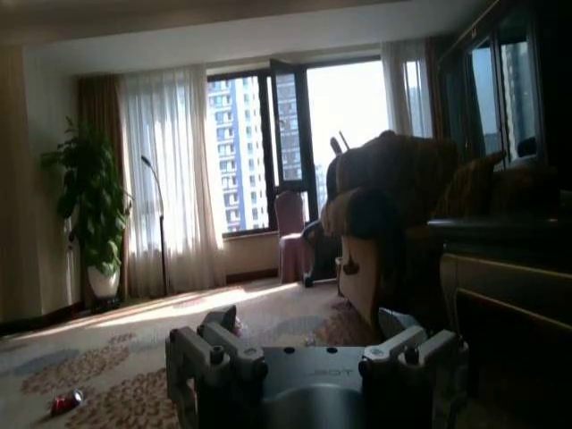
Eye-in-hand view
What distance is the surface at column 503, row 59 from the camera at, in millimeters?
2951 millimeters or so.
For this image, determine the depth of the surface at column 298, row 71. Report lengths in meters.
The surface at column 298, row 71 sits about 4.322 meters away.
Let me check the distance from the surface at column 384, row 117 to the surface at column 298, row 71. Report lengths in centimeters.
I'd say 140.0 centimeters.
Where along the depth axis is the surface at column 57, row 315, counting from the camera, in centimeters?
Roughly 318.4 centimeters from the viewpoint.
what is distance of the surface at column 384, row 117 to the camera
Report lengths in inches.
171.3 inches or so.
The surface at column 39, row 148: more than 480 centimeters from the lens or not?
nope
